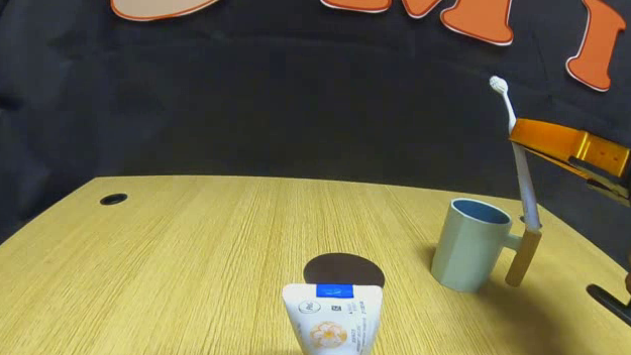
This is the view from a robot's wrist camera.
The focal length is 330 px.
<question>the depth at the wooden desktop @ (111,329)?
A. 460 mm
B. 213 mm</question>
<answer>B. 213 mm</answer>
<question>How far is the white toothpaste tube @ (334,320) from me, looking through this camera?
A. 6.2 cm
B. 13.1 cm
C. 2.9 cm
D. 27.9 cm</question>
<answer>B. 13.1 cm</answer>
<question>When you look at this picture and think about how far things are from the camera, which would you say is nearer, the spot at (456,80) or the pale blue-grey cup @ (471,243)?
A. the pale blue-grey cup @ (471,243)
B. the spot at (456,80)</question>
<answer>A. the pale blue-grey cup @ (471,243)</answer>
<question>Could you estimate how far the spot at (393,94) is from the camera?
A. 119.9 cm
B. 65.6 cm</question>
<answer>B. 65.6 cm</answer>
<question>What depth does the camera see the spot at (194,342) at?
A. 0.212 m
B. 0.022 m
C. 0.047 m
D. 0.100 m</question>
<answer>A. 0.212 m</answer>
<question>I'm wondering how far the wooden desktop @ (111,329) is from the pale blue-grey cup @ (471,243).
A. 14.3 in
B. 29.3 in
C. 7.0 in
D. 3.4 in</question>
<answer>A. 14.3 in</answer>
